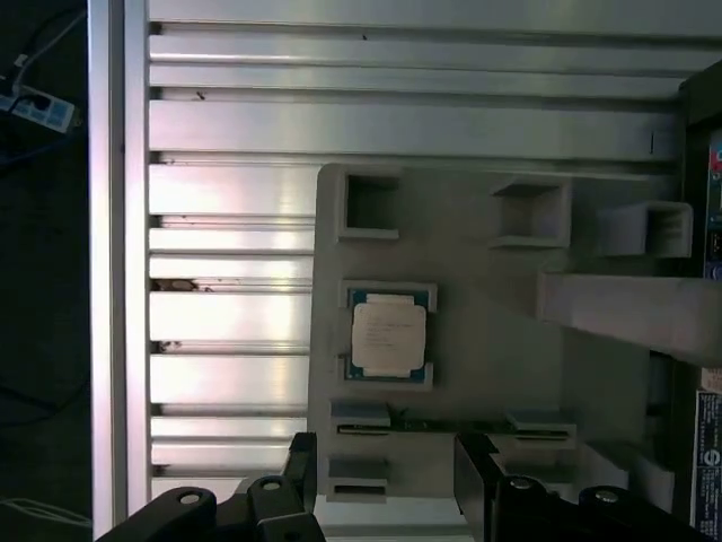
- I want to know how far the cpu at (x=388, y=339) is from the camera.
- Roughly 26.3 cm from the viewpoint.
- What is the depth value of the grey holder at (x=485, y=316)?
- 27.9 cm or so.
- I'd like the distance from the camera to the thin green strip at (x=429, y=422).
- The depth is 27.2 cm.
- Is distance camera to the point at (x=674, y=286) smaller than 40 cm? Write 1 for yes and 0 for no.
- 1
- Where along the depth axis is the point at (x=274, y=449), counting from the camera?
- About 28.5 cm.
